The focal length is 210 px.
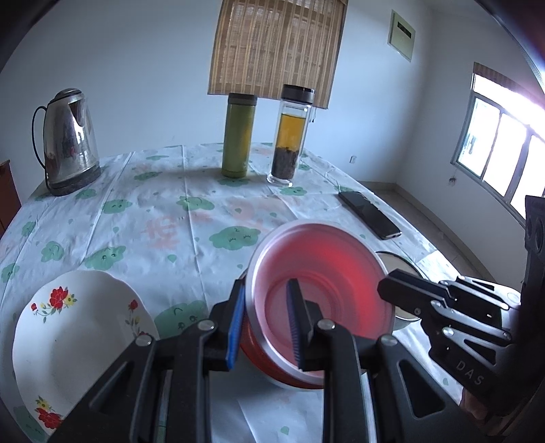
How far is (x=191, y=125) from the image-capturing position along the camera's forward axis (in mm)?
1448

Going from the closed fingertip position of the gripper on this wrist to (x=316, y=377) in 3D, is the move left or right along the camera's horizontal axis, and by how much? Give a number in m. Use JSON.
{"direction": "right", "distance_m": 0.028}

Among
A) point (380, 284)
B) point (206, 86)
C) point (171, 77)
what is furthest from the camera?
point (206, 86)

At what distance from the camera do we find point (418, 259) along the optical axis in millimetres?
321

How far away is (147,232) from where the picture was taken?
0.269 meters

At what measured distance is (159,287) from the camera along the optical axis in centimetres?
20.5

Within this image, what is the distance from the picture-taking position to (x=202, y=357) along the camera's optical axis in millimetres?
62

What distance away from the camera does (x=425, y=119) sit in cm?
208.3

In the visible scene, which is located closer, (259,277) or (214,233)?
(259,277)

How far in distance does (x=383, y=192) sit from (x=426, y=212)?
2.569 ft

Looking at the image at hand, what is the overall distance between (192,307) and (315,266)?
0.130 meters

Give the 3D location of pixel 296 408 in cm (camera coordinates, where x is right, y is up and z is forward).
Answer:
(2.6, -15.0, 13.1)

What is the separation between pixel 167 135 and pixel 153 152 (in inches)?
44.90

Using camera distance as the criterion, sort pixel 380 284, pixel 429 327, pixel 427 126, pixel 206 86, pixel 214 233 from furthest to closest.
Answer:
pixel 427 126 > pixel 206 86 > pixel 214 233 > pixel 380 284 > pixel 429 327

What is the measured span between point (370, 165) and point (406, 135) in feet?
2.764

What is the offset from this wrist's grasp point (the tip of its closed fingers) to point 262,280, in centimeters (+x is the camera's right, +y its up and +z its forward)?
(-0.2, 0.0, 1.9)

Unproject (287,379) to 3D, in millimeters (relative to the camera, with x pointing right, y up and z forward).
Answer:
(12, -84, 98)

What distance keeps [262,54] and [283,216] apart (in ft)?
5.682

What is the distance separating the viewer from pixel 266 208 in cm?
35.8

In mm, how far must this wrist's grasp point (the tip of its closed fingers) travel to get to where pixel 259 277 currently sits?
9

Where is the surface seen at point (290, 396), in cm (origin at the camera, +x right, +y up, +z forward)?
(2.1, -14.2, 13.9)

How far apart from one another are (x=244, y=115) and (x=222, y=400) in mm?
442

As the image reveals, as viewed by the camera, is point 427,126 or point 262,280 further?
point 427,126

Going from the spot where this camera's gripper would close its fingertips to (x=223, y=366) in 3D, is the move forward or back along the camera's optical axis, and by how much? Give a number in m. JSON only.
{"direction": "back", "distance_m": 0.064}

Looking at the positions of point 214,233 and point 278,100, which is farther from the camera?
point 278,100

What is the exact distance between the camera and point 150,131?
132.8cm

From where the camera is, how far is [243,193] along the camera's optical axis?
394 millimetres
